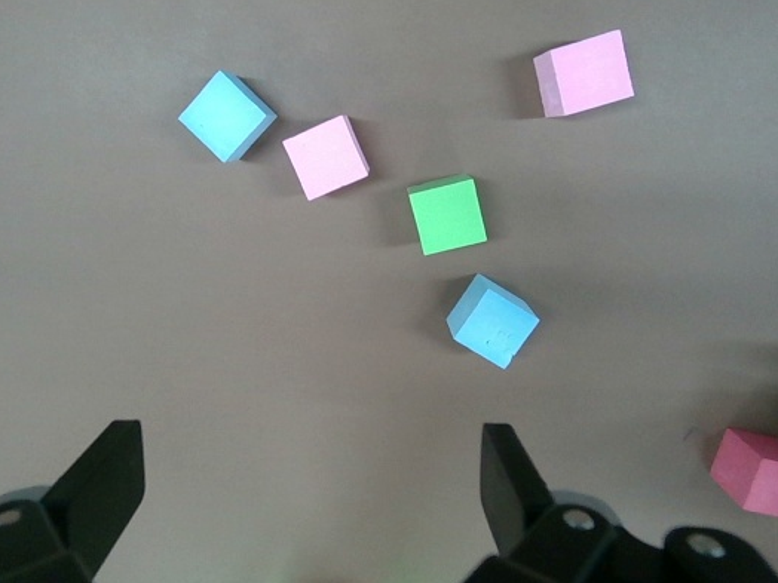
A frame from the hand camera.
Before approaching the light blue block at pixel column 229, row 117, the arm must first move 9.9 centimetres left and 14.1 centimetres up.
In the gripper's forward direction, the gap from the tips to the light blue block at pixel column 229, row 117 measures 37.9 centimetres.
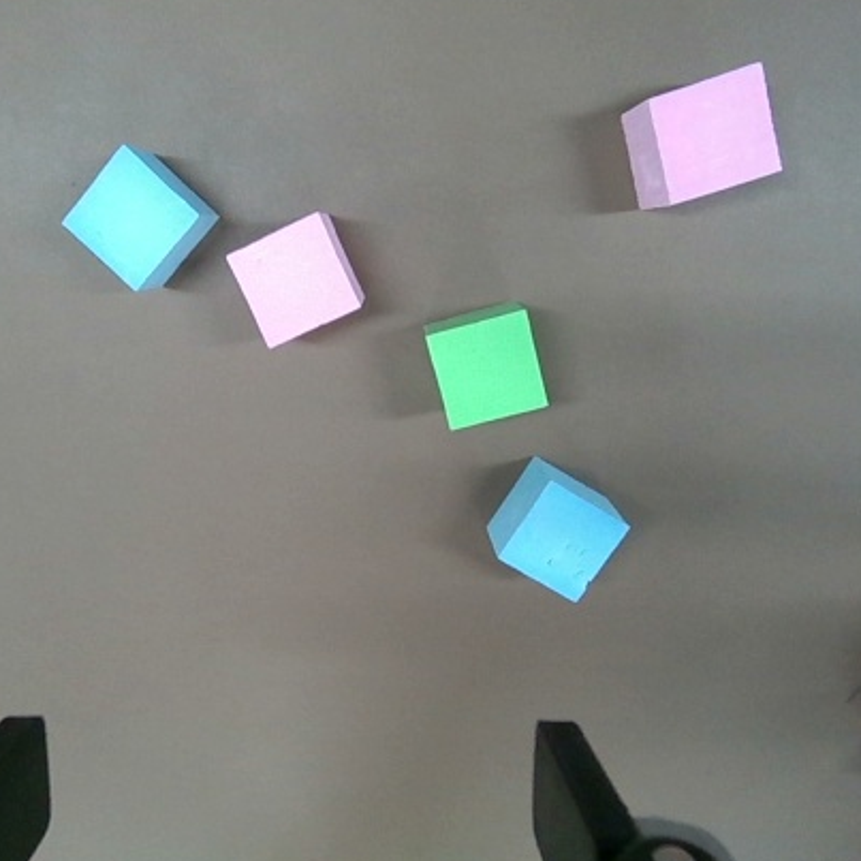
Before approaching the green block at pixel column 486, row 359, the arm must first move 9.5 centimetres right and 9.0 centimetres up.
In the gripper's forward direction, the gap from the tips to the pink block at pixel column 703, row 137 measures 31.0 centimetres.
